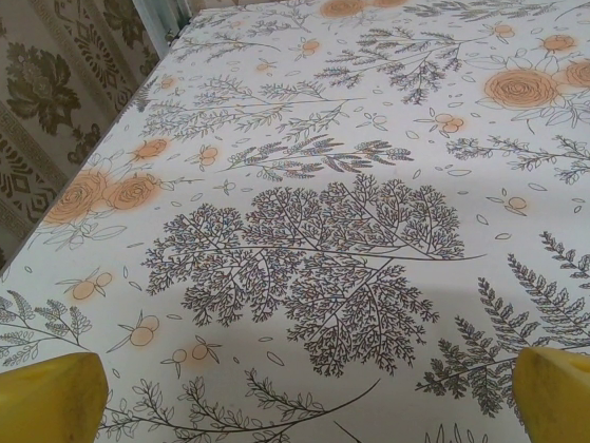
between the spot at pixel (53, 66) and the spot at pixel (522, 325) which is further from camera the spot at pixel (53, 66)
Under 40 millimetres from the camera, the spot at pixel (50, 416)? no
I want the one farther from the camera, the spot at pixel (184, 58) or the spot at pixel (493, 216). the spot at pixel (184, 58)
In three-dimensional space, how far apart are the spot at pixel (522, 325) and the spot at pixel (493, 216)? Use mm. 54 millimetres
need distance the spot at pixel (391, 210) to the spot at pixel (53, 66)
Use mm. 305 millimetres
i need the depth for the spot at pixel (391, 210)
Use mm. 203 millimetres
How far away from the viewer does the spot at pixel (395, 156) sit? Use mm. 226 millimetres
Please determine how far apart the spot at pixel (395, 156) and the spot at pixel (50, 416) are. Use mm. 194 millimetres
